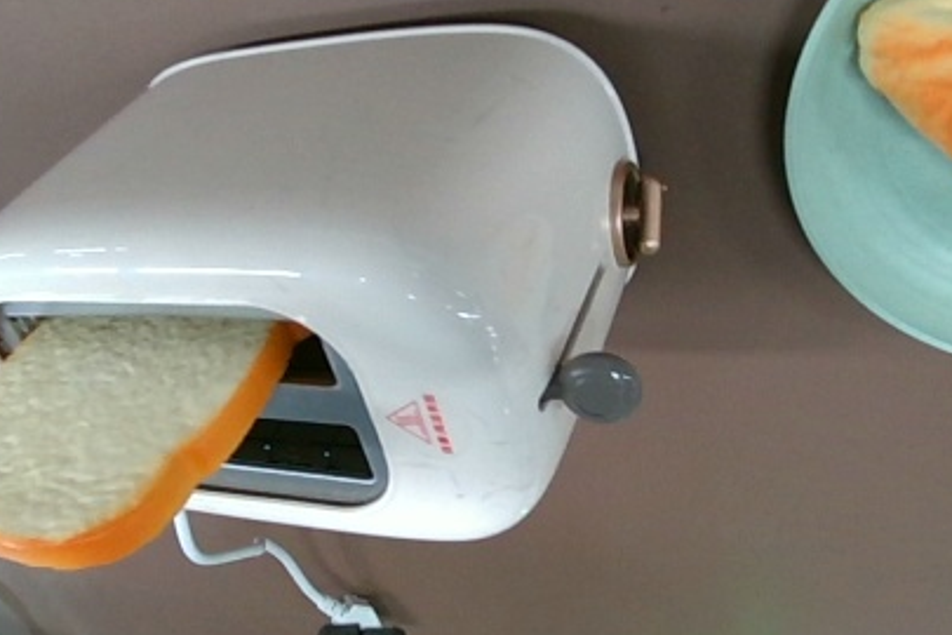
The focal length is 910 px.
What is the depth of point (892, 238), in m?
0.341
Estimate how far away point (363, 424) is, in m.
0.289
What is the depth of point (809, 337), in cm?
39.5
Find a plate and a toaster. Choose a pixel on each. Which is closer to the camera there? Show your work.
Plate: pixel (920, 241), depth ≈ 34.0 cm
Toaster: pixel (424, 194), depth ≈ 26.0 cm
Depths: 26.0 < 34.0
Closer to the camera: toaster
